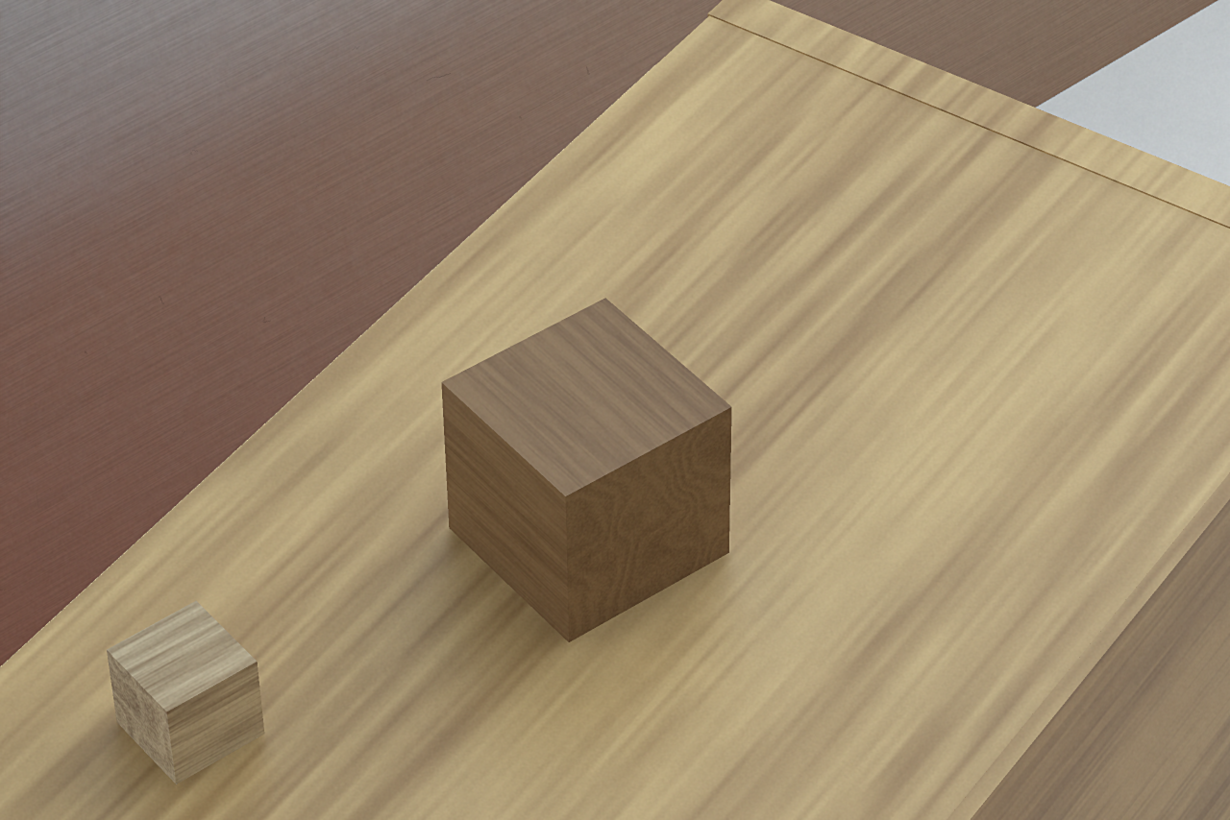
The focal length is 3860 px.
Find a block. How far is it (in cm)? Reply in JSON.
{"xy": [185, 691], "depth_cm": 79.6}
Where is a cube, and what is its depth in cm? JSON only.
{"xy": [587, 468], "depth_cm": 81.1}
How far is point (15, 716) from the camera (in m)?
0.821
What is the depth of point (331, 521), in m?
0.863
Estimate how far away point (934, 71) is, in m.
0.979
